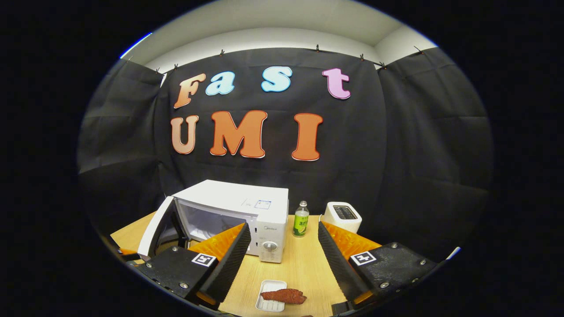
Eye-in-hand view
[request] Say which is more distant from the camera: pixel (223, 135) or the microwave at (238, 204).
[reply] The more distant is pixel (223, 135).
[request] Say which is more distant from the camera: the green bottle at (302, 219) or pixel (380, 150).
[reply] The more distant is pixel (380, 150).
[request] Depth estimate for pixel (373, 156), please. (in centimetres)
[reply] Somewhere near 80.4 cm.
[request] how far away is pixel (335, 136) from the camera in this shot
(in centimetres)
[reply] Maybe 81.3 cm.
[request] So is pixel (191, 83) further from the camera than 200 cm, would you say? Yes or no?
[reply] no
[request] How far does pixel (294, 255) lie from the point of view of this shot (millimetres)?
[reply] About 439 mm from the camera.
